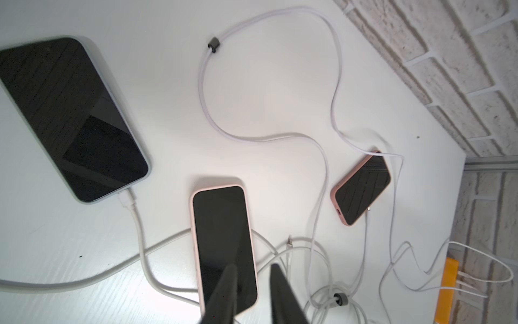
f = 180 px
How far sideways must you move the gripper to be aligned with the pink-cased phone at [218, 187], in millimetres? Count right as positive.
-47
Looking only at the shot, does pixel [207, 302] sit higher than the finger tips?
no
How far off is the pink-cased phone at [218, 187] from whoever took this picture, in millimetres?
234
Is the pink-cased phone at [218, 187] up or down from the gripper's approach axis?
down
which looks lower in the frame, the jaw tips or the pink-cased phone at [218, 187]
the jaw tips
